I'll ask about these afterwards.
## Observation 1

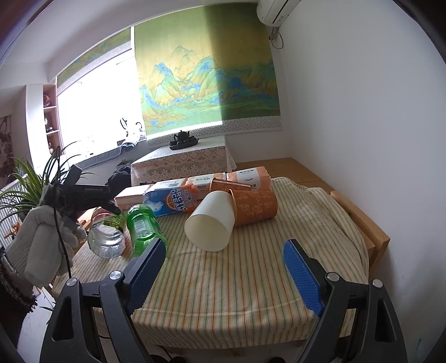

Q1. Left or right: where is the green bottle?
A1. left

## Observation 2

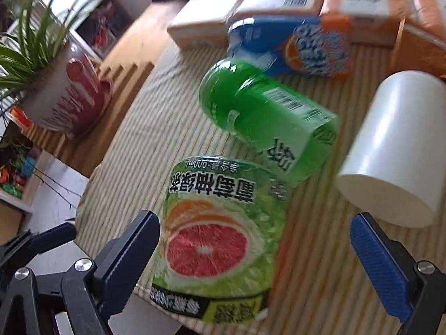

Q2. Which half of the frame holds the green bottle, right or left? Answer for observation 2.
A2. right

